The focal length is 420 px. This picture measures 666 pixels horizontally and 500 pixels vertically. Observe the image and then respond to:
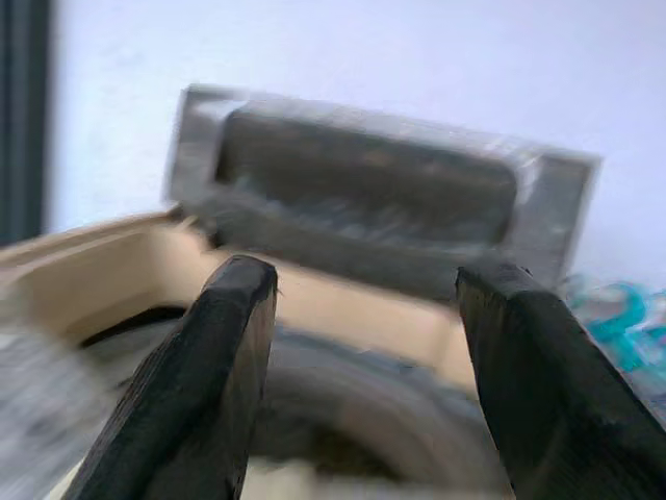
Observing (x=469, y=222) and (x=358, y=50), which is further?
(x=358, y=50)

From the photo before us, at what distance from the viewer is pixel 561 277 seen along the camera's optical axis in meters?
0.407

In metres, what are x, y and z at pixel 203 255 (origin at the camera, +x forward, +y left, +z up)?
(0.485, 0.147, -0.014)

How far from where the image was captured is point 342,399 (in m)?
0.468

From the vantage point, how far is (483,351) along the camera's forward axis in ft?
0.278

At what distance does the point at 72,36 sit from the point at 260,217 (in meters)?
0.496

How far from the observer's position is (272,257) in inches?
18.73

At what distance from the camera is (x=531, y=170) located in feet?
1.340

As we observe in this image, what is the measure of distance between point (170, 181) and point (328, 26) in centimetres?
28.6

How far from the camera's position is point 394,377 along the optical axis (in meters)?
0.454

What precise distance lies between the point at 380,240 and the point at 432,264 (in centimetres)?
6.0

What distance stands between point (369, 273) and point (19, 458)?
334 mm

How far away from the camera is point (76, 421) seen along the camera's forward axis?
175 mm

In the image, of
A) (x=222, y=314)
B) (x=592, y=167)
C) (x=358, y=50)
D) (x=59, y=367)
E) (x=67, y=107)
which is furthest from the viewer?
(x=67, y=107)

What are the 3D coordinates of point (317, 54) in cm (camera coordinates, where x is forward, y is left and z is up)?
(56.2, 1.8, 25.2)

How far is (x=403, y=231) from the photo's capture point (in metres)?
0.450

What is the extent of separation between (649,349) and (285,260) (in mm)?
406

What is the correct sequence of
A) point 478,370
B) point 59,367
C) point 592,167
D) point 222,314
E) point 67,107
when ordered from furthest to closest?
1. point 67,107
2. point 592,167
3. point 59,367
4. point 478,370
5. point 222,314

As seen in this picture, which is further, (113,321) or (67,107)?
(67,107)

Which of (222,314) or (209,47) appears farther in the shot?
(209,47)

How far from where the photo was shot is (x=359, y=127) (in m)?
0.441

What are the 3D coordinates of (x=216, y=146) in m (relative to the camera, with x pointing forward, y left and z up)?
(0.478, 0.130, 0.110)

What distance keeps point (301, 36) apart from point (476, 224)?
0.344 metres
